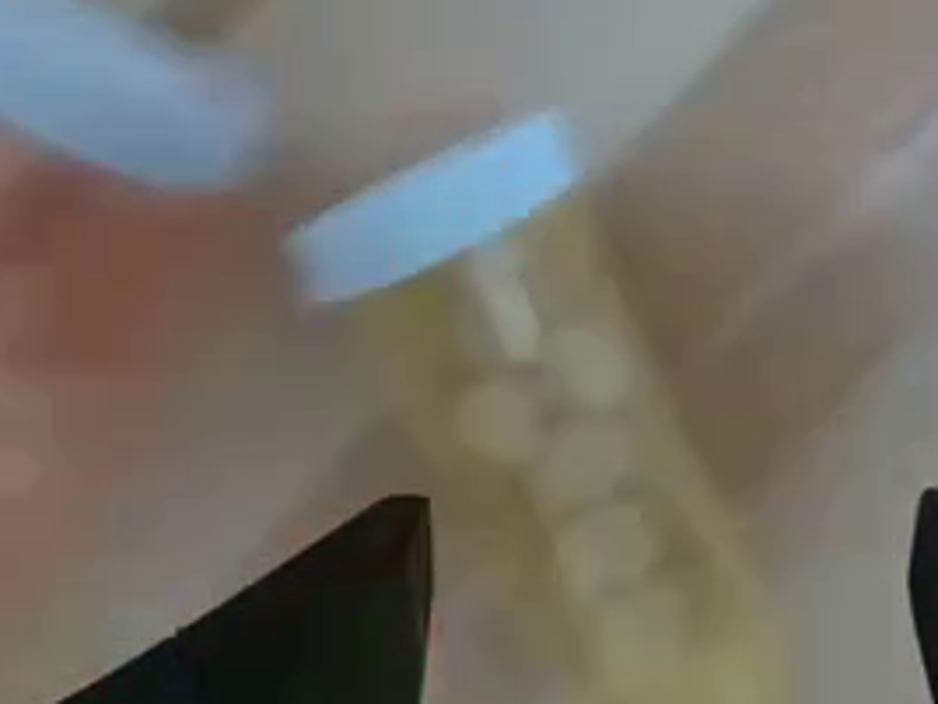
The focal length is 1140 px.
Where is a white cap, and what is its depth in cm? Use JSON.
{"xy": [141, 103], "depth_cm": 11.2}
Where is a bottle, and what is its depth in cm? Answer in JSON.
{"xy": [460, 253], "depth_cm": 11.1}
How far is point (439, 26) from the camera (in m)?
0.113
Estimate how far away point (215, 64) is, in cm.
11.2
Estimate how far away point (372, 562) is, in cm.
8.7
